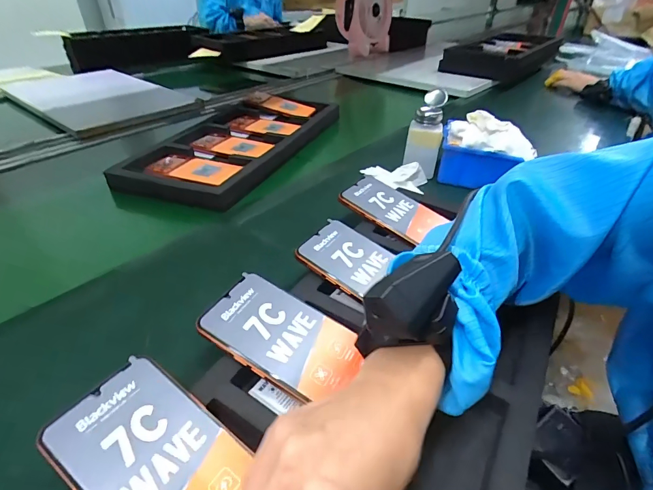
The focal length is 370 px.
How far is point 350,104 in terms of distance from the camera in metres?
1.143

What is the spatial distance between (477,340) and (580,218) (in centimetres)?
11.4

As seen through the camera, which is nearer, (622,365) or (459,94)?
(622,365)

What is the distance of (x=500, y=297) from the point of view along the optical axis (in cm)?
27.8

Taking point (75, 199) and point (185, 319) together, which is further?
point (75, 199)

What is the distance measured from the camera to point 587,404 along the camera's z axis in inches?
31.65

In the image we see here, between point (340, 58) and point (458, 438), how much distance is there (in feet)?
3.940

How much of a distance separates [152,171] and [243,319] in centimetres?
38.4

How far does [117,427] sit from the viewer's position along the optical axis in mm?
232

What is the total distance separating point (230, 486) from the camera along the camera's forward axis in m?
0.224

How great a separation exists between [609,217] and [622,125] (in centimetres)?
75.9

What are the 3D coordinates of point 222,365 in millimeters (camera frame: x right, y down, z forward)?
(-81, 93, 287)

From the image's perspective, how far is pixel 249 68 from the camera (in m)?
1.136

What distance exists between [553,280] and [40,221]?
755 mm

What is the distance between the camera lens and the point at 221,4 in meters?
1.478

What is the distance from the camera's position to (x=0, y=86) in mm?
868

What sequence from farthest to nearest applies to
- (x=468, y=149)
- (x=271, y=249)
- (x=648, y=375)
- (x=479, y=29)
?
1. (x=479, y=29)
2. (x=468, y=149)
3. (x=271, y=249)
4. (x=648, y=375)

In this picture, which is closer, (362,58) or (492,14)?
(362,58)

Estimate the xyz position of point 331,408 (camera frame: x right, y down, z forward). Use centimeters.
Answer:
(0.3, 9.4, 21.3)

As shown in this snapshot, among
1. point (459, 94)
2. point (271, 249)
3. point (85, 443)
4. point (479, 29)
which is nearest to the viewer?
point (85, 443)

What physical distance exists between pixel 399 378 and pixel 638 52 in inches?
51.71

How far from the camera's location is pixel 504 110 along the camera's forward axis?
107.2cm

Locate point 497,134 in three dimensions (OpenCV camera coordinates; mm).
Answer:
(243, -157, 527)
